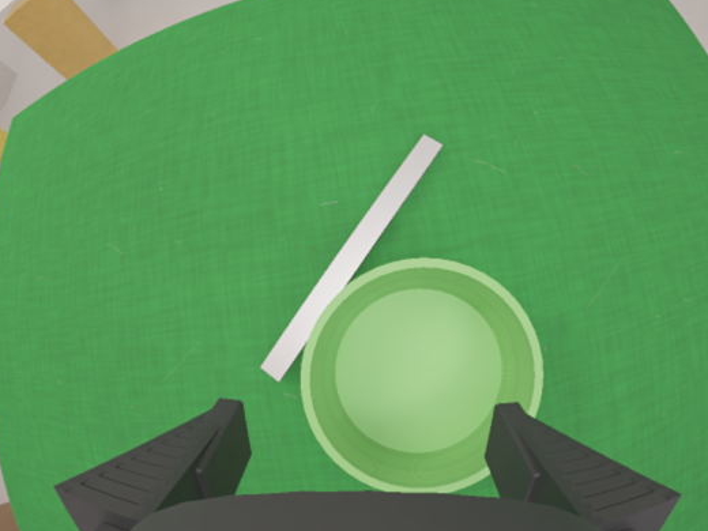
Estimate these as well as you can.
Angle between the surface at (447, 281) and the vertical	7 degrees
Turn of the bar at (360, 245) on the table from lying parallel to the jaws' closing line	56 degrees
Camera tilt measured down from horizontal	77 degrees
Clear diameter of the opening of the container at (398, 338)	10.5 cm
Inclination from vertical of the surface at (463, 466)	4 degrees
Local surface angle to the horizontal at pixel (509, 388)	80 degrees
